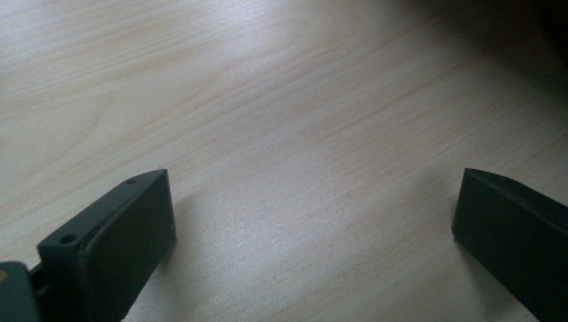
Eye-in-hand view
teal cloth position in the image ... No teal cloth in this image.
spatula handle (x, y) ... Not found.
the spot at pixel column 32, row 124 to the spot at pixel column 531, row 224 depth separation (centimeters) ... 6.8
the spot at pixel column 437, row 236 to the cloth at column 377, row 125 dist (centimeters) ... No cloth visible.
